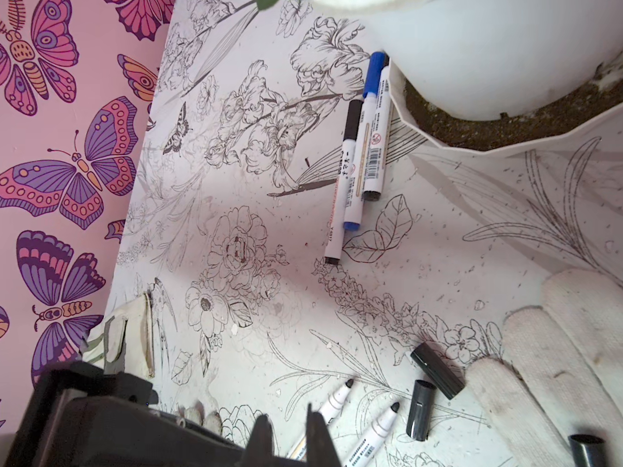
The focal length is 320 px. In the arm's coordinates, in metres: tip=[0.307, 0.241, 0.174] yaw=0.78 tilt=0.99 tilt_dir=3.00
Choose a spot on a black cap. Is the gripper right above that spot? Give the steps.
Black cap: pixel (449, 383)
Where the gripper would land: (441, 383)
Offset right in the picture ≈ 0.004 m
Offset up in the picture ≈ 0.000 m
Picture right, in the arm's axes = (cos(yaw), sin(yaw)) = (cos(0.78), sin(0.78)) = (0.711, 0.703)
Picture up, in the arm's axes = (-sin(yaw), cos(yaw)) = (-0.703, 0.711)
Move = offset right · picture right + offset up · picture up = 0.004 · (0.711, 0.703) + 0.000 · (-0.703, 0.711) = (0.003, 0.003) m
New position = tip + move = (0.307, 0.241) + (0.003, 0.003) = (0.310, 0.244) m
Distance to move = √(0.003² + 0.003²) = 0.004 m
Lined up (within 0.02 m)? 0.004 < 0.02, so yes
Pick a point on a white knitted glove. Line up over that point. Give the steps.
White knitted glove: pixel (608, 382)
Where the gripper would land: (441, 383)
Offset right in the picture ≈ 0.078 m
Offset up in the picture ≈ 0.006 m
Picture right, in the arm's axes = (cos(yaw), sin(yaw)) = (cos(0.78), sin(0.78)) = (0.711, 0.703)
Picture up, in the arm's axes = (-sin(yaw), cos(yaw)) = (-0.703, 0.711)
Move = offset right · picture right + offset up · picture up = 0.078 · (0.711, 0.703) + 0.006 · (-0.703, 0.711) = (0.051, 0.059) m
New position = tip + move = (0.307, 0.241) + (0.051, 0.059) = (0.358, 0.300) m
Distance to move = √(0.051² + 0.059²) = 0.078 m
Lined up before moving (within 0.02 m)? 0.078 ≥ 0.02, so no
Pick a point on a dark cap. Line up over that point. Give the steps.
Dark cap: pixel (586, 446)
Where the gripper would land: (441, 383)
Offset right in the picture ≈ 0.064 m
Offset up in the picture ≈ -0.022 m
Picture right, in the arm's axes = (cos(yaw), sin(yaw)) = (cos(0.78), sin(0.78)) = (0.711, 0.703)
Picture up, in the arm's axes = (-sin(yaw), cos(yaw)) = (-0.703, 0.711)
Move = offset right · picture right + offset up · picture up = 0.064 · (0.711, 0.703) + (-0.022) · (-0.703, 0.711) = (0.061, 0.029) m
New position = tip + move = (0.307, 0.241) + (0.061, 0.029) = (0.368, 0.270) m
Distance to move = √(0.061² + 0.029²) = 0.068 m
Lined up before moving (within 0.02 m)? 0.068 ≥ 0.02, so no
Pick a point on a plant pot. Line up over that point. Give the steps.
Plant pot: pixel (517, 148)
Where the gripper would land: (441, 383)
Offset right in the picture ≈ 0.062 m
Offset up in the picture ≈ 0.130 m
Picture right, in the arm's axes = (cos(yaw), sin(yaw)) = (cos(0.78), sin(0.78)) = (0.711, 0.703)
Picture up, in the arm's axes = (-sin(yaw), cos(yaw)) = (-0.703, 0.711)
Move = offset right · picture right + offset up · picture up = 0.062 · (0.711, 0.703) + 0.130 · (-0.703, 0.711) = (-0.047, 0.136) m
New position = tip + move = (0.307, 0.241) + (-0.047, 0.136) = (0.260, 0.377) m
Distance to move = √((-0.047)² + 0.136²) = 0.144 m
Lined up before moving (within 0.02 m)? 0.144 ≥ 0.02, so no
